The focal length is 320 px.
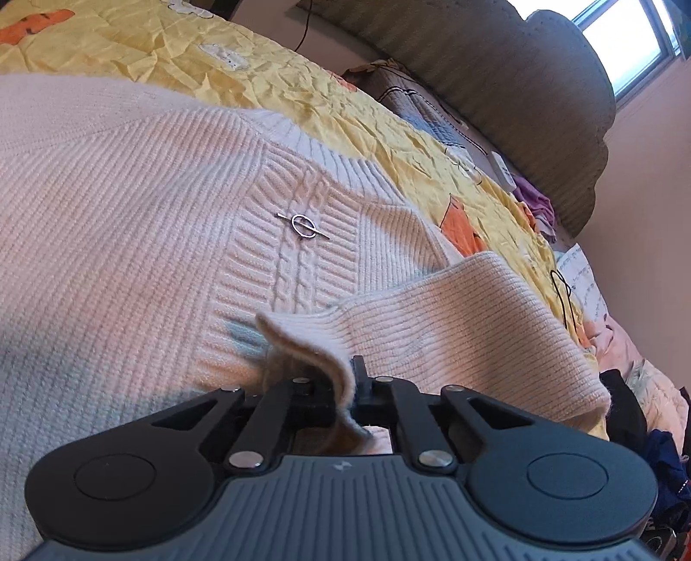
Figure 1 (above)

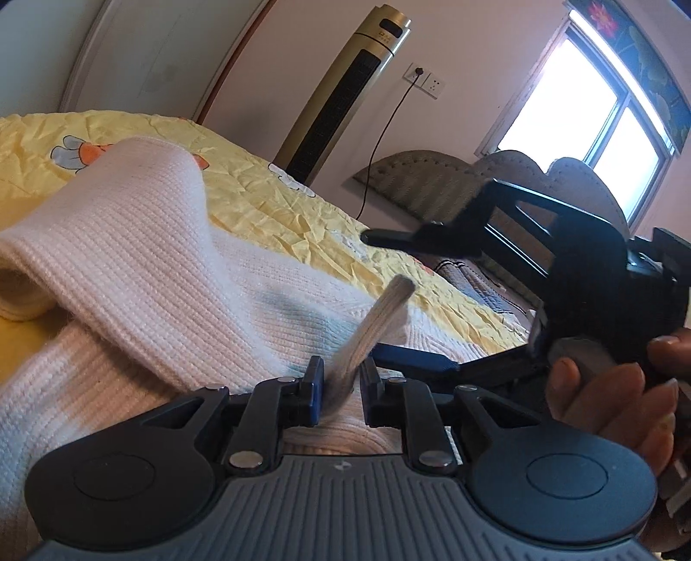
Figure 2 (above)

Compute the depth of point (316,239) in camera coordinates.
Approx. 372mm
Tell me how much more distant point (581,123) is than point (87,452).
Approx. 1088mm
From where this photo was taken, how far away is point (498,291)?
Approx. 1147mm
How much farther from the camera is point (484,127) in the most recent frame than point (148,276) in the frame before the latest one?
1050mm
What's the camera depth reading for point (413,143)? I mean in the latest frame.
Approx. 1198mm
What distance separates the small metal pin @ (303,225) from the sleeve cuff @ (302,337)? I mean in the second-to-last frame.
Approx. 94mm
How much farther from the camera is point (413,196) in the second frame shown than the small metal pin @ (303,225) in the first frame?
1073mm
